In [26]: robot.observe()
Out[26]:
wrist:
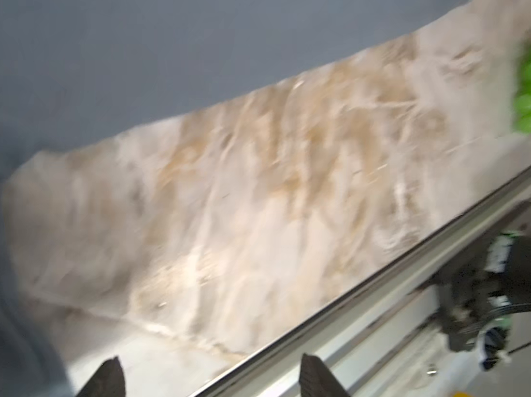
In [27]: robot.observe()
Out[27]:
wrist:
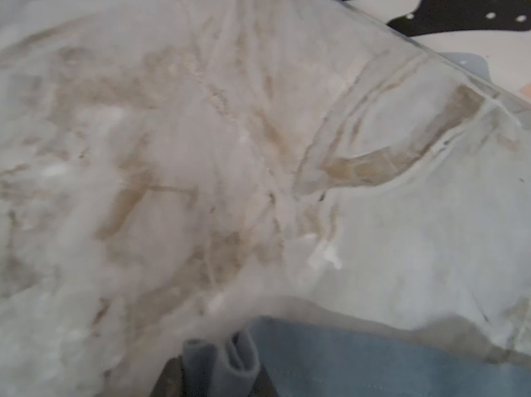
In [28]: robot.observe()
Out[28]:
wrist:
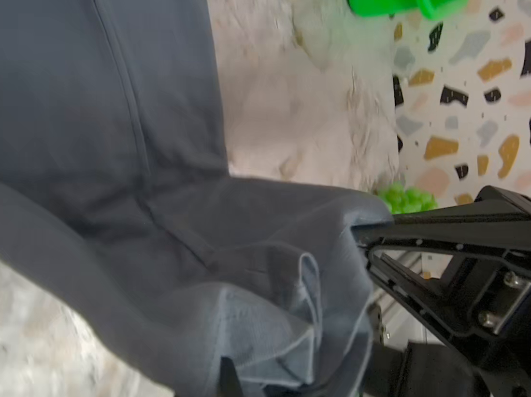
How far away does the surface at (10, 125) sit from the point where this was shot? 15.8 cm
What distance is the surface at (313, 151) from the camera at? 40.7 cm
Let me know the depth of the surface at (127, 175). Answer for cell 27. 9.7 cm
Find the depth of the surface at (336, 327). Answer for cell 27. 11.2 cm
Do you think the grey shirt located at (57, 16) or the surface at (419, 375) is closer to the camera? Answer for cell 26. The grey shirt located at (57, 16)
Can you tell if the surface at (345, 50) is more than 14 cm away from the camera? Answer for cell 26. Yes
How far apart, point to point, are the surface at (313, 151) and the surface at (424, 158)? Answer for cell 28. 34.5 cm
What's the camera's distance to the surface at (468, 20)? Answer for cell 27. 16.8 cm
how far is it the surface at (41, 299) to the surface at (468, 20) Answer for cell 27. 20.7 cm
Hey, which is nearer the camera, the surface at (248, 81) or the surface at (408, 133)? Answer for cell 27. The surface at (248, 81)
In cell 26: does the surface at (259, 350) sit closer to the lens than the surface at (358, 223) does Yes
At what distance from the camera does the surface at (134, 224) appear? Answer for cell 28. 20.8 cm
